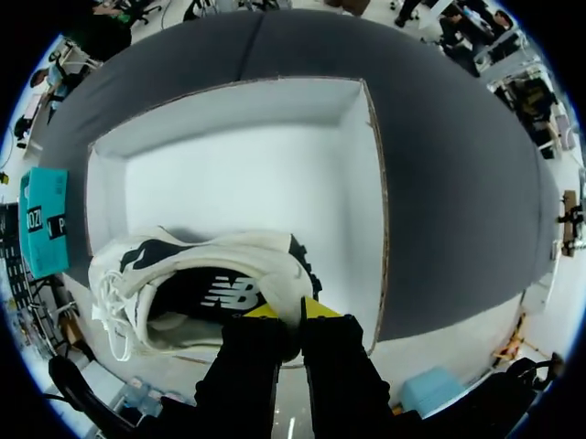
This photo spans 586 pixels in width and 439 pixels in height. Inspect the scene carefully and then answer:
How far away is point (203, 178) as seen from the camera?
24.8 cm

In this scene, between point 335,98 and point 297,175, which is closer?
point 335,98

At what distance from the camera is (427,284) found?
26.7cm

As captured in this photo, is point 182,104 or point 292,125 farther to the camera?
point 292,125

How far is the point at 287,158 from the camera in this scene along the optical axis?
0.249 metres

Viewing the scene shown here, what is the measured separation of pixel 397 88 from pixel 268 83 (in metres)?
0.257

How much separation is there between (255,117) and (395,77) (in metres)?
0.272

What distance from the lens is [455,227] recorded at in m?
0.261

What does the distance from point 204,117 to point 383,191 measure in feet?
0.714

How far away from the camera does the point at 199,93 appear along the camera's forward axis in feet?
0.455

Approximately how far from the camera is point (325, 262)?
0.854ft

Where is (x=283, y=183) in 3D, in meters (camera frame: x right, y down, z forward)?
(-0.013, -0.054, 0.250)

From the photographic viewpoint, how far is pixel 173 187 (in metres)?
0.248

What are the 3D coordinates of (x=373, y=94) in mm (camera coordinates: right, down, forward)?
(130, -212, 244)

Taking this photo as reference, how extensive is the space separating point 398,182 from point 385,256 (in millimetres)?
150

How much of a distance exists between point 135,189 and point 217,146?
6.77 inches

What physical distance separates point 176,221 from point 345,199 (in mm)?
246

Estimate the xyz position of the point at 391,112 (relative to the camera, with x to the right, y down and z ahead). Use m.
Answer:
(0.159, -0.182, 0.247)

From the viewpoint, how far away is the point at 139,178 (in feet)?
0.805

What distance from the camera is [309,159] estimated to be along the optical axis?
0.249 metres

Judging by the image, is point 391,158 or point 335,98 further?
point 391,158
